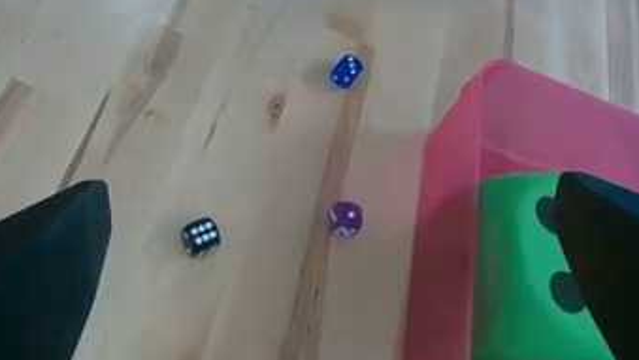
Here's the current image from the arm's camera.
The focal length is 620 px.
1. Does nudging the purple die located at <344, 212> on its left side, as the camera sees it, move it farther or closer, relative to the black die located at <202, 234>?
farther
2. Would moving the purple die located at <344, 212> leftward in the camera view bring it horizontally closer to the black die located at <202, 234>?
yes
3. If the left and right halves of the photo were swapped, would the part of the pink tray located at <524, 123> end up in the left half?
yes
